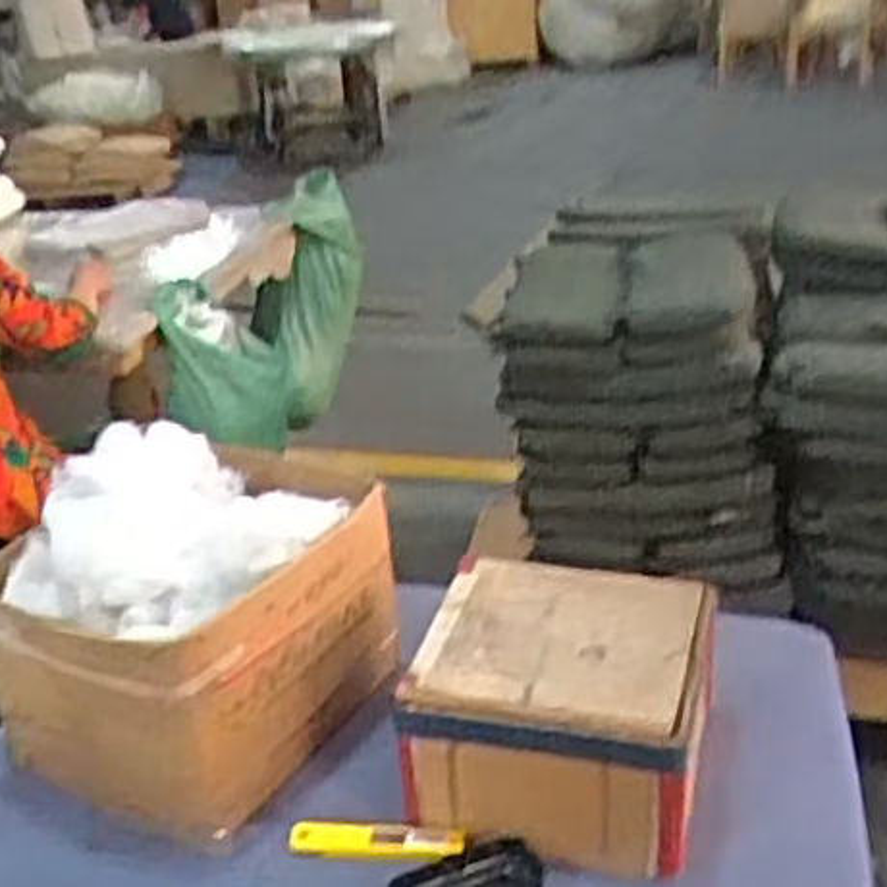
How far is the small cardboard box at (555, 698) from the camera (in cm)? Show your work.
Opposite edges: (395, 717), (708, 717)
Actual size ≈ 25.0 cm
Apparent size = 708 - 395 = 313 px
Focal length ≈ 1230 px
Distance from the camera = focal length · actual size / apparent size = 1230 · 25.0 / 313 = 98.2 cm
